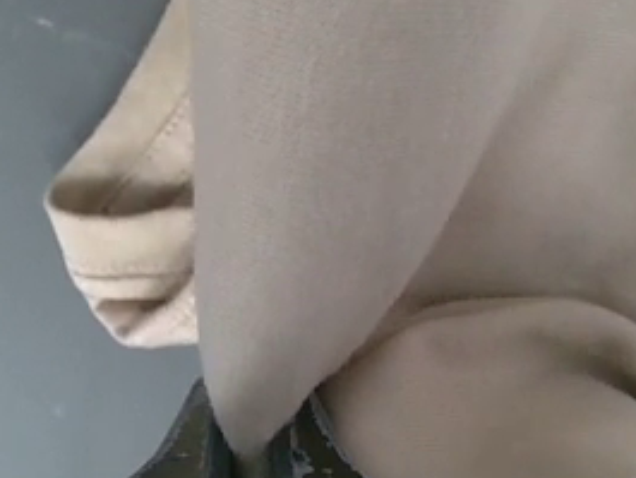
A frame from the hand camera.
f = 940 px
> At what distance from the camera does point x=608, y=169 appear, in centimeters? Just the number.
18.6
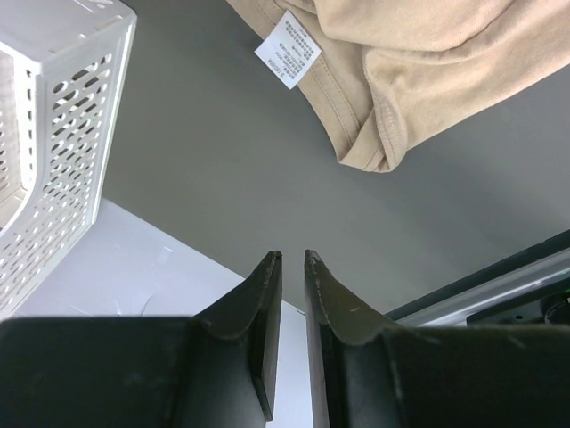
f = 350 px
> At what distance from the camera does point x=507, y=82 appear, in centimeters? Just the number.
19.3
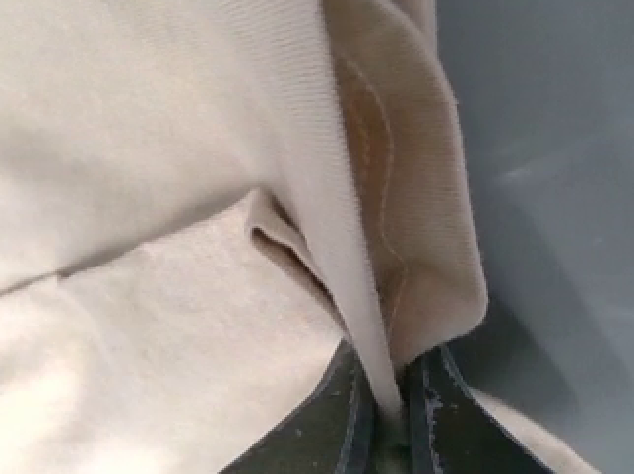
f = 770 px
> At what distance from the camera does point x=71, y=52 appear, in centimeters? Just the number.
17.7
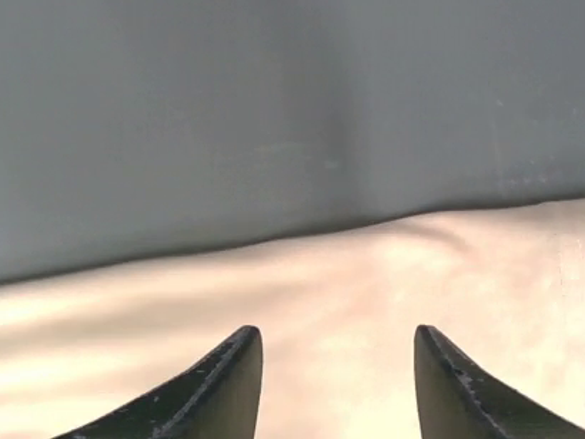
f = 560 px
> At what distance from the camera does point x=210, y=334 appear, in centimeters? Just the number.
24.7
